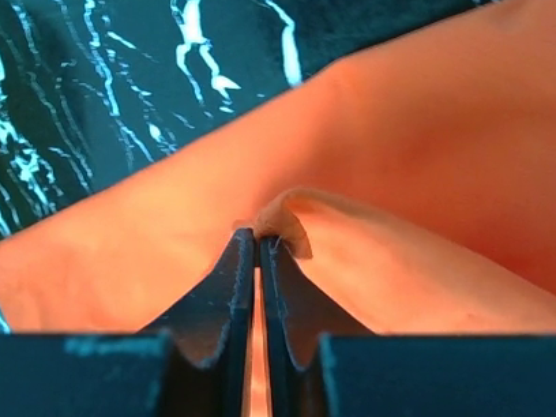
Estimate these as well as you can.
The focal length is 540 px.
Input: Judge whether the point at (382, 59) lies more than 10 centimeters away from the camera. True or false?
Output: True.
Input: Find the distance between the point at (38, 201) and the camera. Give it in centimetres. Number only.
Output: 37.2
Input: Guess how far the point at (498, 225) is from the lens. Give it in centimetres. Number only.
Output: 15.4
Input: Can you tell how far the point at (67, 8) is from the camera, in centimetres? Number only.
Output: 24.9
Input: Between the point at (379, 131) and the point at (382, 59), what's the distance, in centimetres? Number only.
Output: 2.4
